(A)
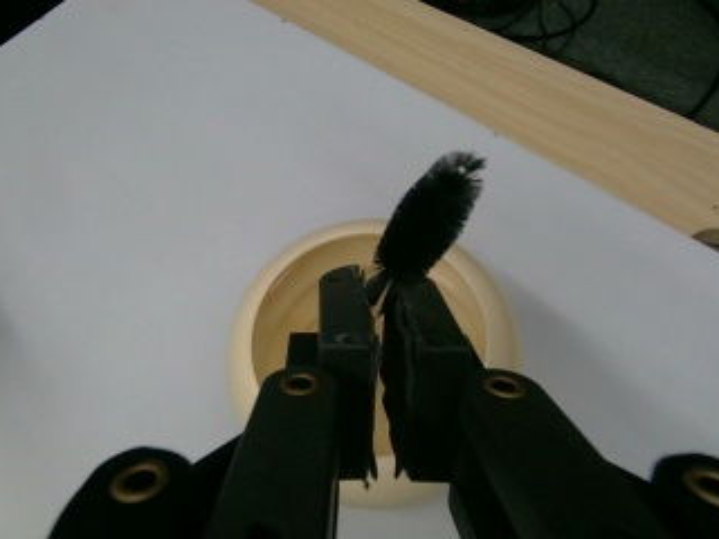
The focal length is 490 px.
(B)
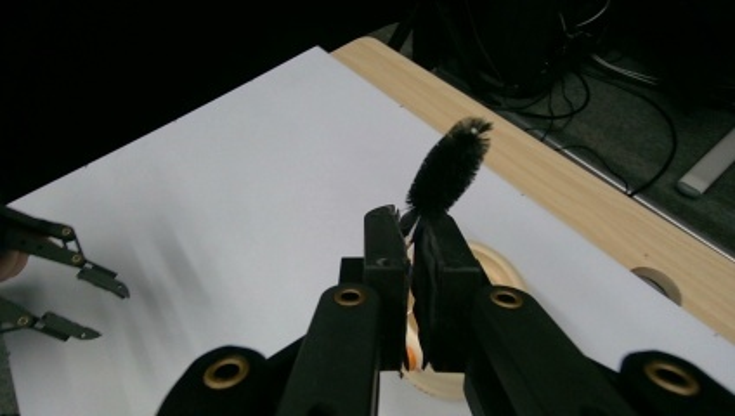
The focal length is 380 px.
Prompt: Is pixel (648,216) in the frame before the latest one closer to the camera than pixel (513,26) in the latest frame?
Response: Yes.

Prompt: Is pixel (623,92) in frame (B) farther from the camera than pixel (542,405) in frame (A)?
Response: Yes.

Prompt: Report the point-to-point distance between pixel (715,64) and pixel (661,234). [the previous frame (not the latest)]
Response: 125.4 cm.

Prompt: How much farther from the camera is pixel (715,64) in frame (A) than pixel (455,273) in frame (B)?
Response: 114.7 cm.

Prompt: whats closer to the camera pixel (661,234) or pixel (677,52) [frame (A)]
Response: Pixel (661,234).

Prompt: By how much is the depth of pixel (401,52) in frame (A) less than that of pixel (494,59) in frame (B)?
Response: 97.4 cm.

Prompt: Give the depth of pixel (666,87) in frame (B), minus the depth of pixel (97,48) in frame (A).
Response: 103.9 cm.

